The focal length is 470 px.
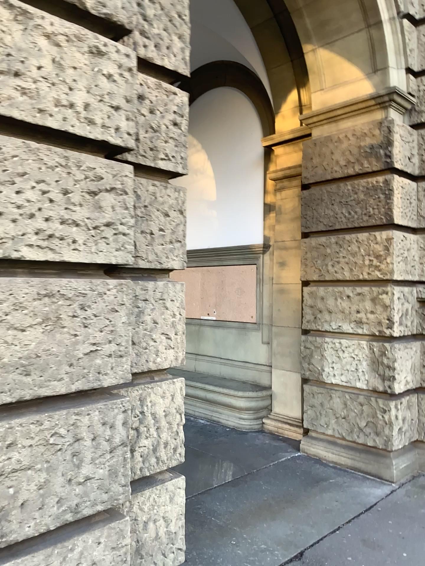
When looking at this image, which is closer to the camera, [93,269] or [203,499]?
[93,269]

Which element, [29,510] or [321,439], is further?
[321,439]

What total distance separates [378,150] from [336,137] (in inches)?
19.5

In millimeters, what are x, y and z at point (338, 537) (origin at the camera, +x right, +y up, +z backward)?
(863, -1772, -3195)

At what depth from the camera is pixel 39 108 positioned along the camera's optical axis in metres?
1.76

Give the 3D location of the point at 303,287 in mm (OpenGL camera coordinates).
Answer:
(966, -112, -4957)

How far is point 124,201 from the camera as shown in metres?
2.04

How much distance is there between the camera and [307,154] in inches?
193

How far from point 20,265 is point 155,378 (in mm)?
956

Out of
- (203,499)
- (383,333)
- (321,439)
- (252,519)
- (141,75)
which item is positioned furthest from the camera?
(321,439)

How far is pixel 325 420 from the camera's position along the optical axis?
15.4 feet

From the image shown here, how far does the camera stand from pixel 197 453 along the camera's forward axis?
4809 millimetres

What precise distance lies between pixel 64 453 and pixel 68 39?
5.31ft

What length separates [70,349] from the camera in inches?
73.0

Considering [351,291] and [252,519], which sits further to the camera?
[351,291]

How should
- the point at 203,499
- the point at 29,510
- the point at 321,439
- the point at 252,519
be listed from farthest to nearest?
1. the point at 321,439
2. the point at 203,499
3. the point at 252,519
4. the point at 29,510

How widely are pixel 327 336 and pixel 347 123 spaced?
210 cm

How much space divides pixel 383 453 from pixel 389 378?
0.71 m

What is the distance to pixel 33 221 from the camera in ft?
5.71

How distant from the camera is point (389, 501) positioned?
3.77 m

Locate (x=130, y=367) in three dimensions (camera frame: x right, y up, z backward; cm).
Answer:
(-36, -40, -209)

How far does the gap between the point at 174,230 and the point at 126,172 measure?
0.50 metres

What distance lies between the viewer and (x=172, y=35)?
2.41 m
